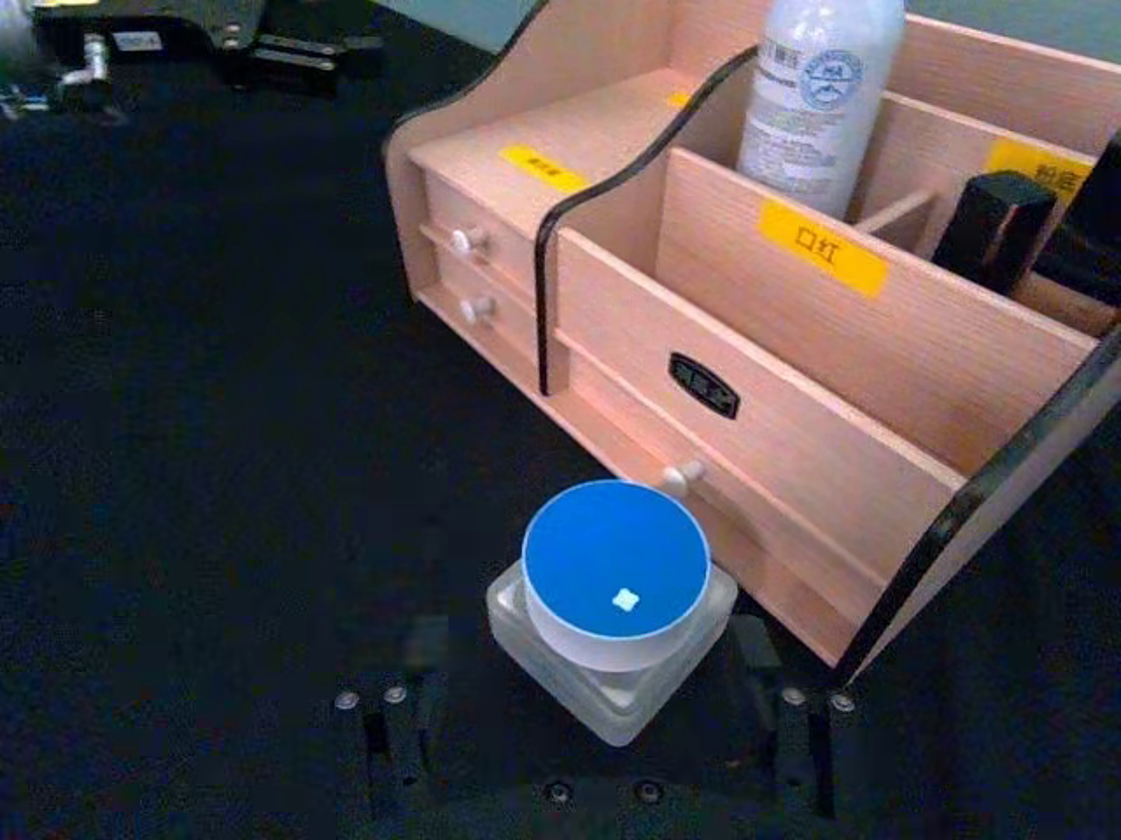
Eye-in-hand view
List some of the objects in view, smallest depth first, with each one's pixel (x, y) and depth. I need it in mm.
1. wooden storage box: [848, 419]; 186 mm
2. white jar with blue lid: [617, 574]; 192 mm
3. white bottle: [822, 72]; 220 mm

